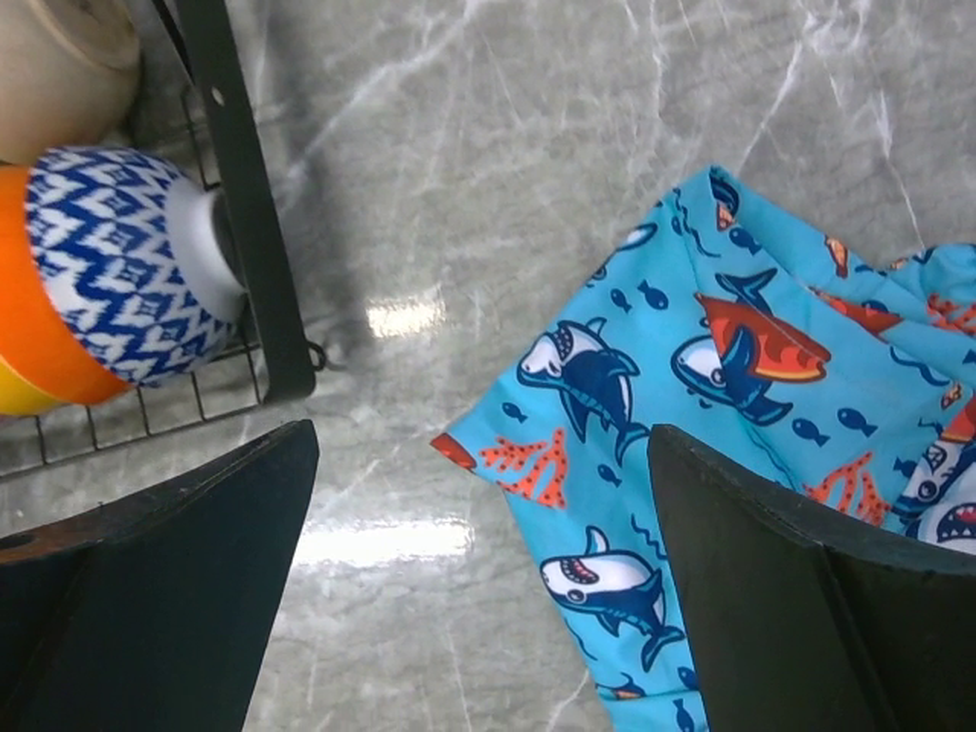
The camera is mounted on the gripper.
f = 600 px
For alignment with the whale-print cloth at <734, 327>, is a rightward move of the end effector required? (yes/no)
Yes
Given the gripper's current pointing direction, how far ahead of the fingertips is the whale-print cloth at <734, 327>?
Roughly 0.106 metres
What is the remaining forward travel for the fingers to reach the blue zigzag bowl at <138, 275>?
Roughly 0.101 metres
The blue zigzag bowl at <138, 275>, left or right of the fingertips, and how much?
0.144 metres to the left
